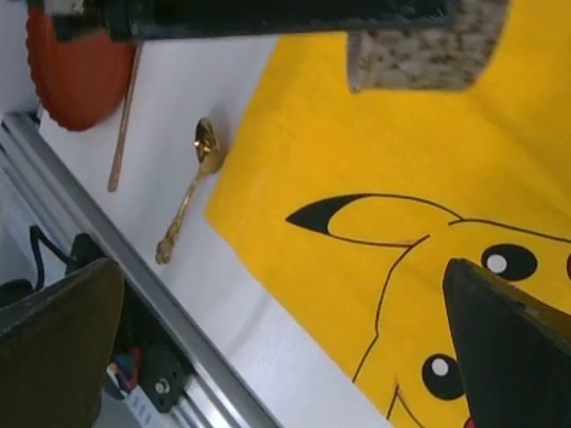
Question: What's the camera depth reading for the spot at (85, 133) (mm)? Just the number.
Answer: 568

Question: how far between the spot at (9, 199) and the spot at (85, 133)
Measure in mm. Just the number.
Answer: 209

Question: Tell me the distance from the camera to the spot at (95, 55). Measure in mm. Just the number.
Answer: 529

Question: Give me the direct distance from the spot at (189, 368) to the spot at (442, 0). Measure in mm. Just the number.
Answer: 435

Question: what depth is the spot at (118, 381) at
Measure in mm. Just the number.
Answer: 589

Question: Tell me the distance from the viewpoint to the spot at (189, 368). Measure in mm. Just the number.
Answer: 510

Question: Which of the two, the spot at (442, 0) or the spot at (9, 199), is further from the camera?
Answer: spot at (9, 199)

